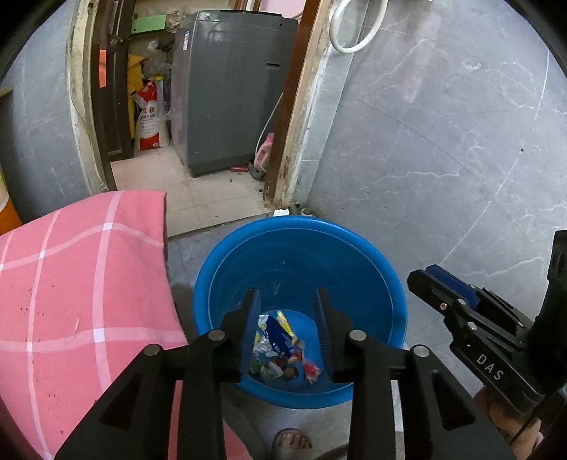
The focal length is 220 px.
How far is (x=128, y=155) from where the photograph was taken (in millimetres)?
1012

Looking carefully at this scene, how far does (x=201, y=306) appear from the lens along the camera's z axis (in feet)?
0.69

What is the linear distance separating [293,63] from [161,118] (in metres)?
0.95

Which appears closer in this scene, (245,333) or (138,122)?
(245,333)

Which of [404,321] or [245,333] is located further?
[404,321]

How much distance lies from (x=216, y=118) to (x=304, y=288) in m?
0.81

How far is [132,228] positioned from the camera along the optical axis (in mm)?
159

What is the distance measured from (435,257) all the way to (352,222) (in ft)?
1.07

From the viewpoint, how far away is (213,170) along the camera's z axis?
102.2 centimetres

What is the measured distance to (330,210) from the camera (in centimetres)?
83.4

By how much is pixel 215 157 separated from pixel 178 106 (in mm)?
334

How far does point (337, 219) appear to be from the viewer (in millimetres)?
806

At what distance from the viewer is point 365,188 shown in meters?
0.65

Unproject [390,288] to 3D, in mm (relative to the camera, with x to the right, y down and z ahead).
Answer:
(139, 67, 257)

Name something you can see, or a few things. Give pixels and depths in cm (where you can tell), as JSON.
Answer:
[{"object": "blue bucket", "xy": [301, 221], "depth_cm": 32.0}, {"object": "pink checked cloth", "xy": [82, 283]}, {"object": "grey washing machine", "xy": [234, 92], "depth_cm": 76.0}]

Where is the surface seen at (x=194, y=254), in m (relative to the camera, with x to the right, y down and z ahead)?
(-0.311, 0.056, 0.704)

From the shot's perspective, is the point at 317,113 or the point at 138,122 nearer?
the point at 317,113

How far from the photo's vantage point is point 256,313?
106mm
